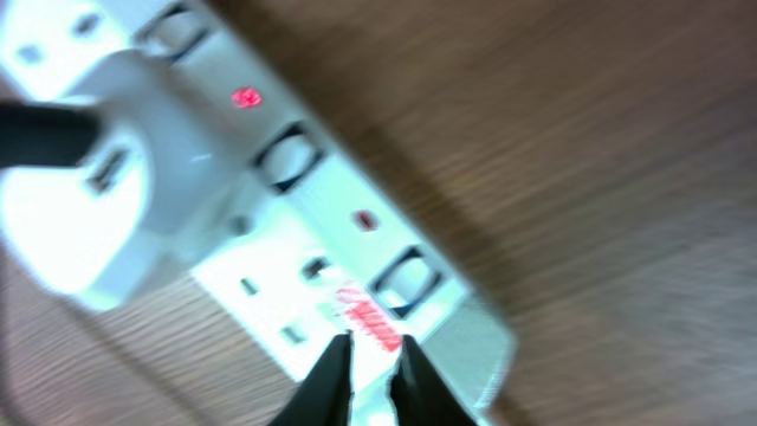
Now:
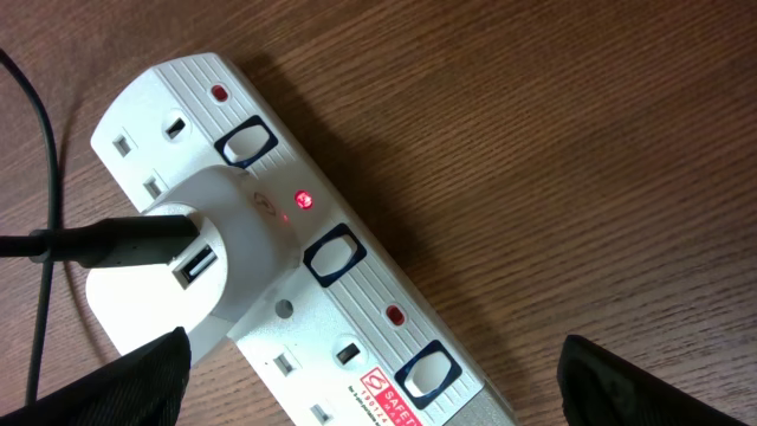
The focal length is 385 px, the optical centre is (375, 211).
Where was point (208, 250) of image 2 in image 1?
[124, 152]
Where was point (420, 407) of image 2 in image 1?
[401, 318]
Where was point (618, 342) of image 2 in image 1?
[623, 234]
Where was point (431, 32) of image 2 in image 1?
out of view
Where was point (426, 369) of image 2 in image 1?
[405, 278]
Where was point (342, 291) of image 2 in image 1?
[302, 199]
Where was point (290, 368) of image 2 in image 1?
[254, 290]
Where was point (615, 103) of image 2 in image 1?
out of view
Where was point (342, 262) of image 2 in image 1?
[298, 165]
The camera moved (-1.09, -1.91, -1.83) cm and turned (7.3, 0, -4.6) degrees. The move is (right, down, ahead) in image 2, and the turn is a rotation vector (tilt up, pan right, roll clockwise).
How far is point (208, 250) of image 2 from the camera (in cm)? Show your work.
In image 1: (124, 152)
Lens distortion: small
Corrected for the turn = (124, 152) rotated by (-7.3, 0, 4.6) degrees = (131, 182)
Disparity in x = 131 − 208 = -77 px
Pixels from centre = 131 − 375 = -244 px
Depth = (focal length × move right − pixels from centre × move ahead) ÷ disparity = (385 × (-1.09) − (-244) × (-1.83)) ÷ (-77) = (-419.65 − 446.52) ÷ (-77) = -866.17 ÷ (-77) = 11.2 cm
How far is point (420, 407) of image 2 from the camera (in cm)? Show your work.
In image 1: (401, 318)
Lens distortion: small
Corrected for the turn = (401, 318) rotated by (-7.3, 0, 4.6) degrees = (391, 375)
Disparity in y = 375 − 407 = -32 px
Pixels from centre = 375 − 211 = 164 px
Depth = (focal length × move down − pixels from centre × move ahead) ÷ disparity = (385 × (-1.91) − 164 × (-1.83)) ÷ (-32) = (-735.35 − (-300.12)) ÷ (-32) = -435.23 ÷ (-32) = 13.6 cm
